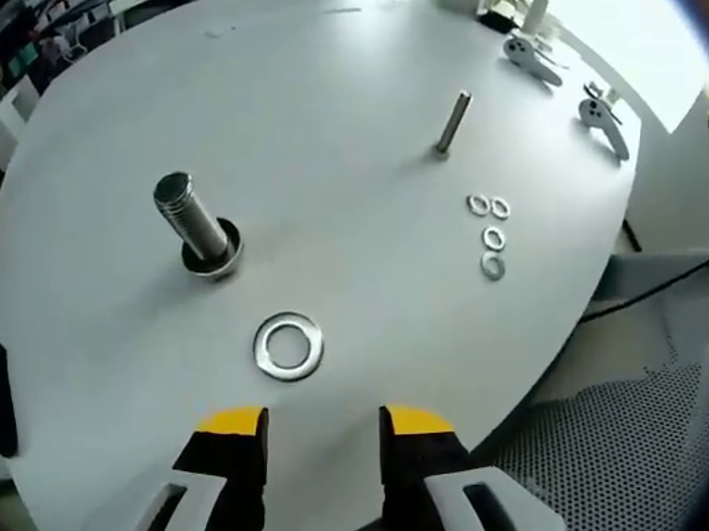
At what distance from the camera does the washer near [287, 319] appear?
5.7 inches
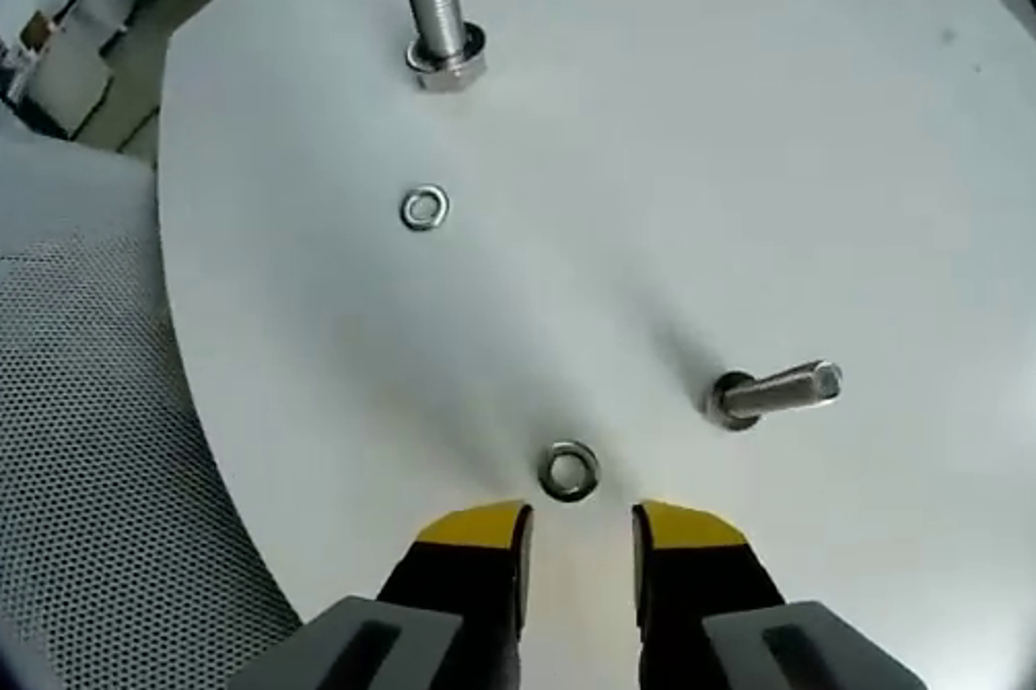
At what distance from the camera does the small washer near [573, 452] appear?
5.1 inches
